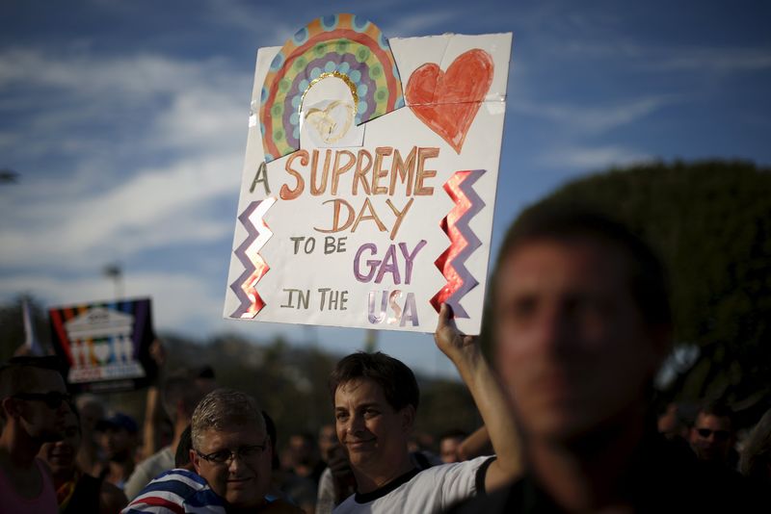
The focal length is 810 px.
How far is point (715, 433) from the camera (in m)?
5.957
